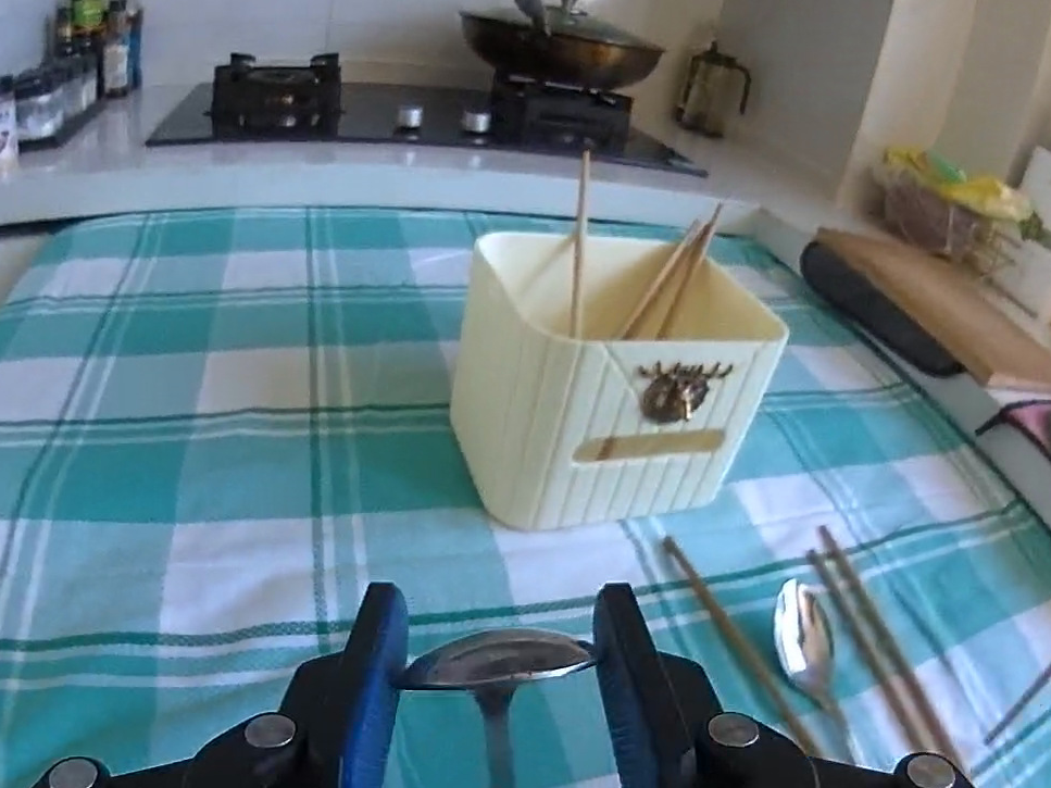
**In standard image coordinates, is the x value of the teal checked cloth @ <153, 495> less than half the image width?**
Yes.

**Does the teal checked cloth @ <153, 495> come before or after the image centre in a left-to-right scan?**
Before.

